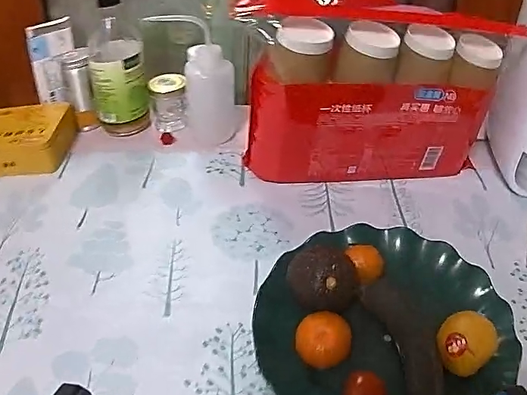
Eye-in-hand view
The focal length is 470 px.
The small yellow fruit seen at (468, 340) sits, compared with the dark avocado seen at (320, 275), to the right in the photo.
Relative to the green dish seen at (430, 272), the small orange fruit seen at (325, 337) is on the left in the image.
the on-screen vertical direction for getting the small orange fruit seen at (325, 337) to the dark avocado is up
the on-screen vertical direction for getting the small yellow fruit seen at (468, 340) to the green dish seen at (430, 272) is up
